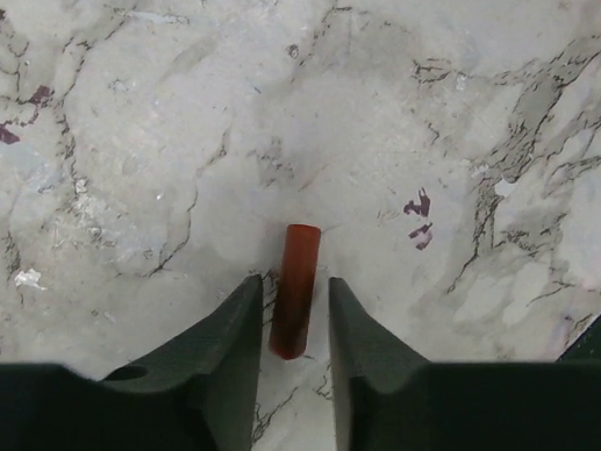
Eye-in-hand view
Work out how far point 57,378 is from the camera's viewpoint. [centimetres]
3.7
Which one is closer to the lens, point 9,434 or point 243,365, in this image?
point 9,434
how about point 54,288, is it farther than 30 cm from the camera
No
